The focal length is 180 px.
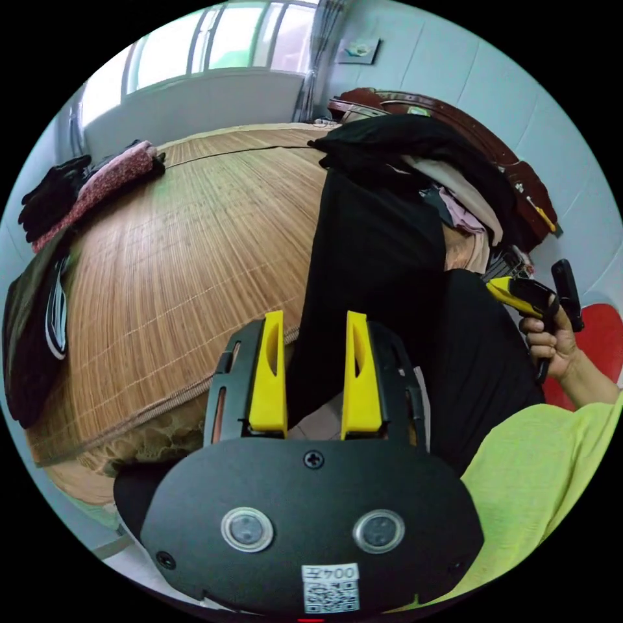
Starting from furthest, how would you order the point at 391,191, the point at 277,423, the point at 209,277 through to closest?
the point at 391,191 → the point at 209,277 → the point at 277,423

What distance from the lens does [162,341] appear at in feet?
0.573

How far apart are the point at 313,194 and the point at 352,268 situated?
0.241 meters

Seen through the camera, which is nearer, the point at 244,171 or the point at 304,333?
the point at 304,333

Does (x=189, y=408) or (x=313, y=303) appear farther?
(x=313, y=303)

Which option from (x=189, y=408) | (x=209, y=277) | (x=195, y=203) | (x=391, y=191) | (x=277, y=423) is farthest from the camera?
(x=391, y=191)

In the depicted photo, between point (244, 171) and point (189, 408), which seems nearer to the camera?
point (189, 408)

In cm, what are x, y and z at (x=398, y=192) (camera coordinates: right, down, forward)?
(28.0, -40.9, 47.7)

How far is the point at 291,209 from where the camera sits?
0.323m

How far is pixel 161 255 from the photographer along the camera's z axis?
23.1cm

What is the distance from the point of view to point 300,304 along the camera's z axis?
226 mm

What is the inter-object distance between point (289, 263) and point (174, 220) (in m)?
0.270

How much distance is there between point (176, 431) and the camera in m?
0.147

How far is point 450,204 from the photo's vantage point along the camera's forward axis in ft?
1.563

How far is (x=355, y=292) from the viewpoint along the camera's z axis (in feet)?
0.835

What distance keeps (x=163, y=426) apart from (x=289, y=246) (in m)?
0.295

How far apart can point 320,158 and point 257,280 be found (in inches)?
25.51

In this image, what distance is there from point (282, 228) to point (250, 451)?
12.35 inches

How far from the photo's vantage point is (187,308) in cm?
19.9

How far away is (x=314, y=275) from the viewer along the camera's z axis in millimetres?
247

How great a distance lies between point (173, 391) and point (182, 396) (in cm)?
1.2

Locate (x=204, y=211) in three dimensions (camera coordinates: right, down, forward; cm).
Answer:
(-21.8, -21.5, 29.4)

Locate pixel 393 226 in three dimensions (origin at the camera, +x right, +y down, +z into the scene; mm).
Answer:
(176, -199, 349)
